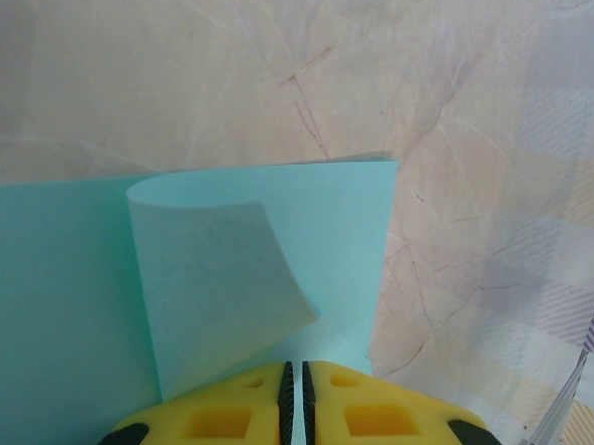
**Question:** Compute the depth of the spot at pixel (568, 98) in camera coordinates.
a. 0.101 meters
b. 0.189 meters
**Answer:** b

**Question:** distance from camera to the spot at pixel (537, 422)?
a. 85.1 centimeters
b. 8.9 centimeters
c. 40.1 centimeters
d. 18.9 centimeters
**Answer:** c

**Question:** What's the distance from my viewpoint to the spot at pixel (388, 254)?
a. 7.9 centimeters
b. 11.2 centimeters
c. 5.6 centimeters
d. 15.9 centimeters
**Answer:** b

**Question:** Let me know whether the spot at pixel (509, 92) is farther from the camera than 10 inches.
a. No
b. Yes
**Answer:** a

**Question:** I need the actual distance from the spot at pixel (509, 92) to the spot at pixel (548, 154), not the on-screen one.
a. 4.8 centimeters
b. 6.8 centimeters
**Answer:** b

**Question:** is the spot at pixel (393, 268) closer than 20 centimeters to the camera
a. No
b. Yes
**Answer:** b

